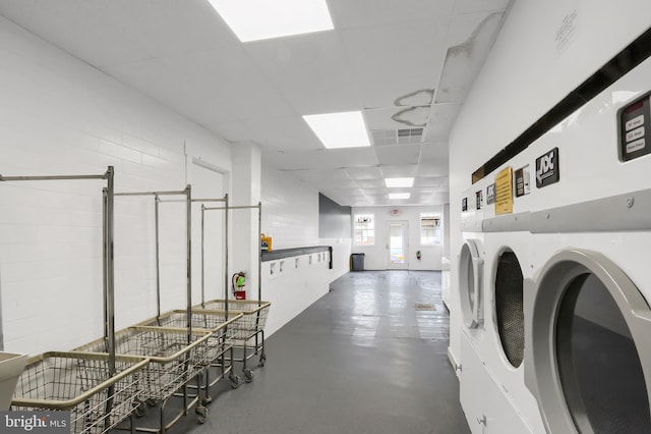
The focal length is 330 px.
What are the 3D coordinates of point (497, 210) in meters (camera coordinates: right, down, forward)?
(0.86, -0.03, 1.66)

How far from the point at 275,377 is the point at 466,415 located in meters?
1.74

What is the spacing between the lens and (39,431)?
4.86 ft

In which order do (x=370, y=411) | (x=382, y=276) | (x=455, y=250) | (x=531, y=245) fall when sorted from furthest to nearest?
1. (x=382, y=276)
2. (x=455, y=250)
3. (x=370, y=411)
4. (x=531, y=245)

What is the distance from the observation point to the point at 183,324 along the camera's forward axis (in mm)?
3170

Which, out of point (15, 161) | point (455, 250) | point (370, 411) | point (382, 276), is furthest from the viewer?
point (382, 276)

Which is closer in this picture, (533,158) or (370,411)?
(533,158)

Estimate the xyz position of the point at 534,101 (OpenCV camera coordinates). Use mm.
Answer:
(855, -472, 1359)

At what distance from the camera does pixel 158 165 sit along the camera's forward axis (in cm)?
290

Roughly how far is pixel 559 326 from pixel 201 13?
2118 mm

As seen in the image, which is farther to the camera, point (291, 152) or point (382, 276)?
point (382, 276)

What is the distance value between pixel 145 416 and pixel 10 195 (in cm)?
179

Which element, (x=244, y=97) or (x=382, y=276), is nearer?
(x=244, y=97)

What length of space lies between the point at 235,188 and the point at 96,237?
2.00m

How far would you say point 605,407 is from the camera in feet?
2.99

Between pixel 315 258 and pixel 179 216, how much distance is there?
407cm

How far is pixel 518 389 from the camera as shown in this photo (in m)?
1.32

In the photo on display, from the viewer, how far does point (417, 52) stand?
2.12 meters

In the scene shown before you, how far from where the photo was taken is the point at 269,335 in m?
4.53

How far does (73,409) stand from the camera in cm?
161

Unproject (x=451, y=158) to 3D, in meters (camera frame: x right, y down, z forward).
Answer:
(1.36, -0.63, 3.61)

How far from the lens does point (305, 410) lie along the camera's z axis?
262 centimetres

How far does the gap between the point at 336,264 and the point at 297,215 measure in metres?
3.69
